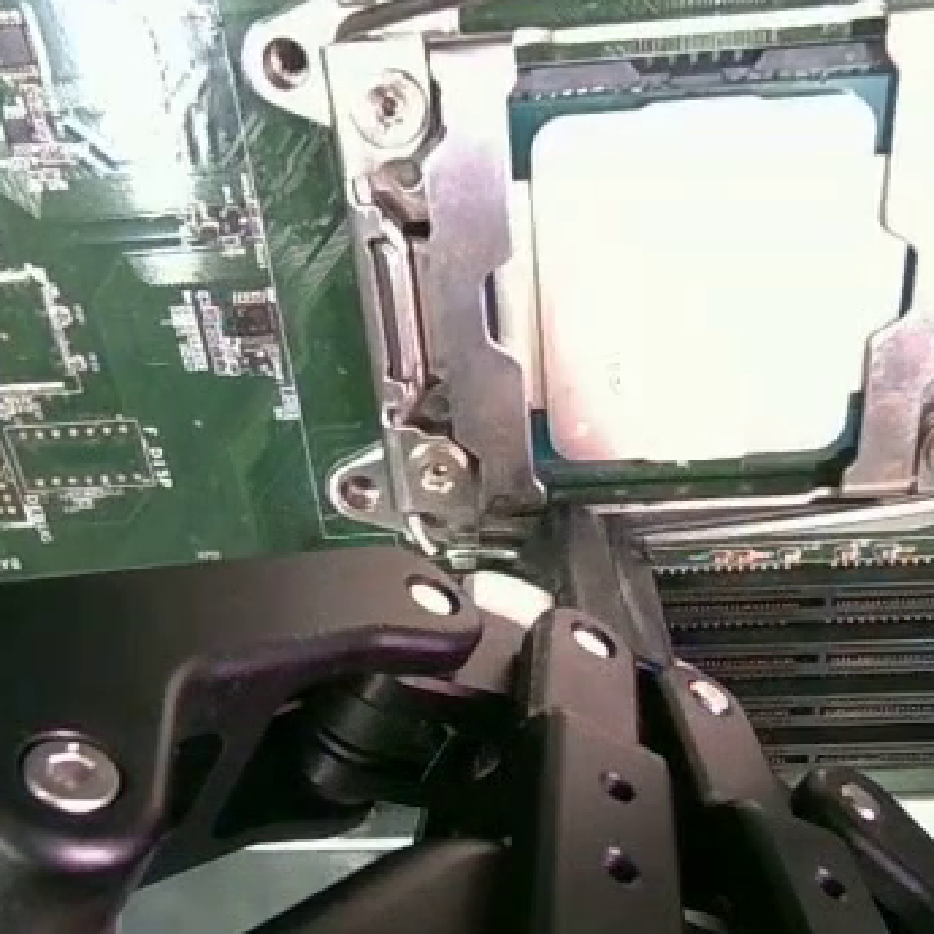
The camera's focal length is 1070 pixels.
(1) Looking at this photo, what's the depth of the cpu?
Solution: around 0.128 m
(2) Looking at this photo, what's the depth of the metal-framed socket?
Solution: around 0.142 m
(3) Tell me the distance between the metal-framed socket at pixel [415, 393] and the cpu at pixel [705, 269].
Solution: around 0.040 m
(4) Am I right that the cpu is wider than 0.022 m?
Solution: yes
